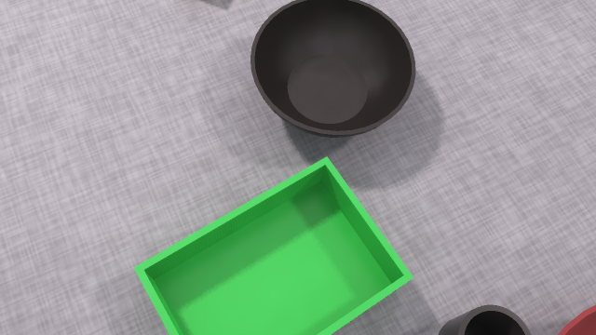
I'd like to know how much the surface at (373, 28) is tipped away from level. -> 66 degrees
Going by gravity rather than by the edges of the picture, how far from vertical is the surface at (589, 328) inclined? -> 40 degrees
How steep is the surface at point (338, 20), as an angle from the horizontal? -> 61 degrees
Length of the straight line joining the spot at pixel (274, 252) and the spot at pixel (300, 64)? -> 15.2 centimeters
